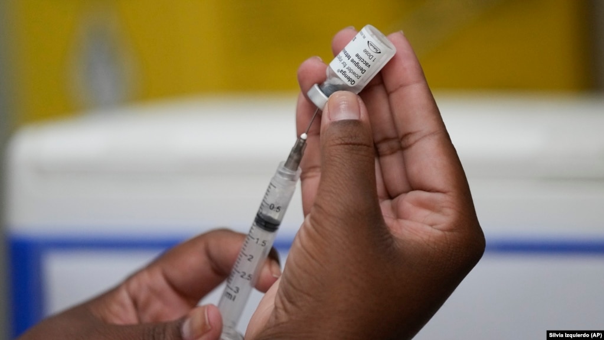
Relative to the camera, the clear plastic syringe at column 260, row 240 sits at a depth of 30.3cm.
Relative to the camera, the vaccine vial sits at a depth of 27.1cm.
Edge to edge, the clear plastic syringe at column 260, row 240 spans 0.9cm.
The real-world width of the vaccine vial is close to 1.5cm.
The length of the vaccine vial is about 3.5cm.
